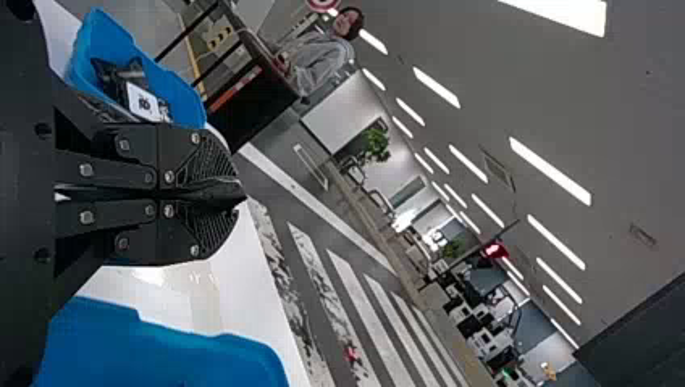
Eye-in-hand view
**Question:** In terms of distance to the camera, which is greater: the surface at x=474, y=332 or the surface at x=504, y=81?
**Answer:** the surface at x=474, y=332

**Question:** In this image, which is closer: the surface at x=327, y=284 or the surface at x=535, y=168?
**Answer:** the surface at x=327, y=284

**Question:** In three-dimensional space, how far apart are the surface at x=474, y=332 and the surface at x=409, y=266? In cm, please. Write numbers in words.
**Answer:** two hundred forty-three centimetres

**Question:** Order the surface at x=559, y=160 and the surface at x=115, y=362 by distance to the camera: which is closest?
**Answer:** the surface at x=115, y=362

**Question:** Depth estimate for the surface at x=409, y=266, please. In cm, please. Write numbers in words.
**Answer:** seven hundred seventy-six centimetres

